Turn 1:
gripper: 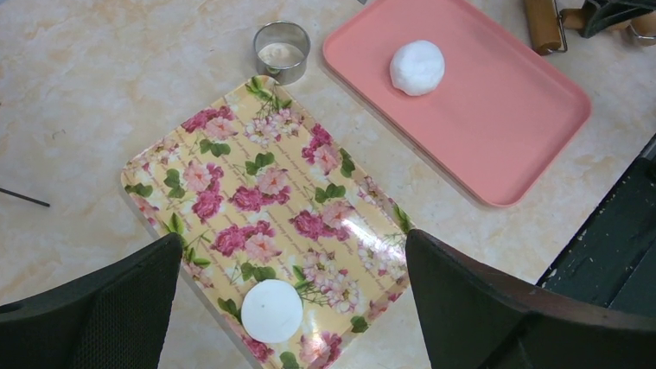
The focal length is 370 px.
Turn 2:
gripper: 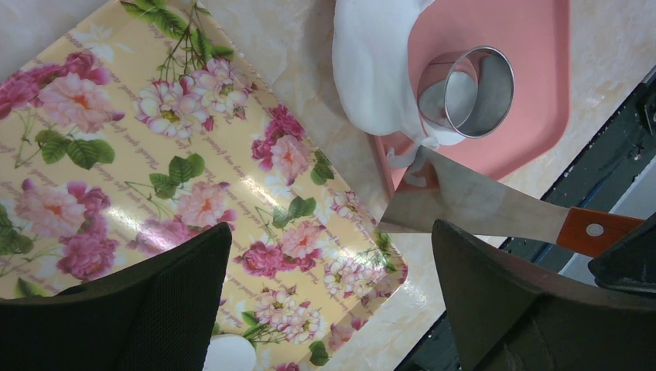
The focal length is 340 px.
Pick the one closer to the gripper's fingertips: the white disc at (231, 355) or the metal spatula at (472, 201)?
metal spatula
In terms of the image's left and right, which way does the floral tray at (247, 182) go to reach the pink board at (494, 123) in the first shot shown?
right
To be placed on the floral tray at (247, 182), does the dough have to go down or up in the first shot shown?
down
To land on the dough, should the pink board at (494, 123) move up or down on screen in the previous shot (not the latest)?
up
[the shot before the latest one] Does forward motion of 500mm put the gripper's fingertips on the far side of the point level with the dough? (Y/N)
Y
